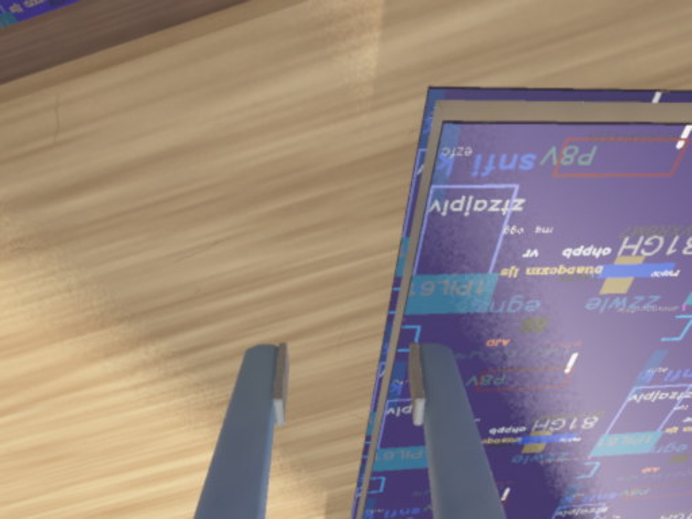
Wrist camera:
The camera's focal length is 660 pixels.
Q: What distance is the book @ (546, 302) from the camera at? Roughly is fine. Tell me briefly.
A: About 13 centimetres.
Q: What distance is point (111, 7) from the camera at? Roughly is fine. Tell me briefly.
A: About 11 centimetres.
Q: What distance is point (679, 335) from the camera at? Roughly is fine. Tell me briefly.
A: About 15 centimetres.
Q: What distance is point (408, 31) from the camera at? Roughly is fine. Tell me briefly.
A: About 10 centimetres.
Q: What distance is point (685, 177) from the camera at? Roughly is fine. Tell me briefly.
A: About 11 centimetres.
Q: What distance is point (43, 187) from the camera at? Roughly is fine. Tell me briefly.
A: About 11 centimetres.
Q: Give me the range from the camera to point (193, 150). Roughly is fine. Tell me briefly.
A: 11 centimetres from the camera.
